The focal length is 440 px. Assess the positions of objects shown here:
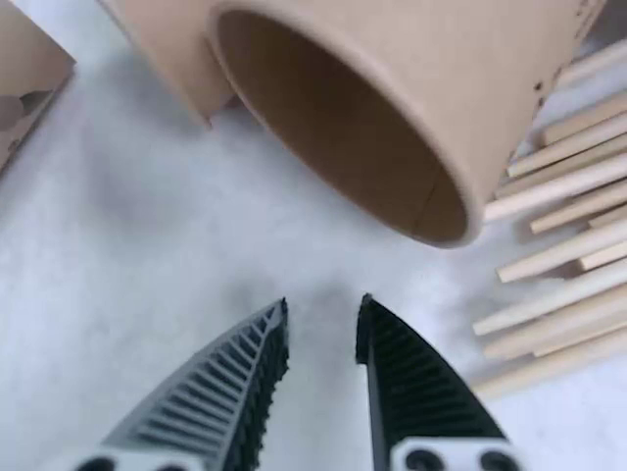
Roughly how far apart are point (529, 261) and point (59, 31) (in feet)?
0.559

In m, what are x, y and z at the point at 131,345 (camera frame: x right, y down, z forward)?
(-0.055, 0.037, 0.143)

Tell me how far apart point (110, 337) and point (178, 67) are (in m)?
0.091

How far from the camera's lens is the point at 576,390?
0.119 meters

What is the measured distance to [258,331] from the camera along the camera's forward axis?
0.375 ft

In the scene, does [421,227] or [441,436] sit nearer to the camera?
[441,436]

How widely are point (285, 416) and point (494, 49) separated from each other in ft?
0.363

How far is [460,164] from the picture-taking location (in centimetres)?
7.2

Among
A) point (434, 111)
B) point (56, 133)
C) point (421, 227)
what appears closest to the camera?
point (434, 111)

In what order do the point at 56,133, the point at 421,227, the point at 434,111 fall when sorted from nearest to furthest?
the point at 434,111 < the point at 421,227 < the point at 56,133

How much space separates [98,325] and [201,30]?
3.91 inches

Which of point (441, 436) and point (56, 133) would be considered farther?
point (56, 133)

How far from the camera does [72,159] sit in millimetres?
153

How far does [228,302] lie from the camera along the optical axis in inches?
5.45

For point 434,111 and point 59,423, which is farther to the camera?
point 59,423

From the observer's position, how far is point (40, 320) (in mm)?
151

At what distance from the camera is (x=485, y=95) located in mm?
73

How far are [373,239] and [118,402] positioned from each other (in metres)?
0.096

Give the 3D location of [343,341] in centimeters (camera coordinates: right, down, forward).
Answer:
(1.2, 3.3, 13.2)

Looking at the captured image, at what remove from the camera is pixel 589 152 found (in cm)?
12.1

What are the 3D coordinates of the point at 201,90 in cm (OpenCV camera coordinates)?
(-2.5, -3.4, 11.0)

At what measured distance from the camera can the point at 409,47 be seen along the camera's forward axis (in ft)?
0.216

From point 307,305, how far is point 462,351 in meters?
0.046
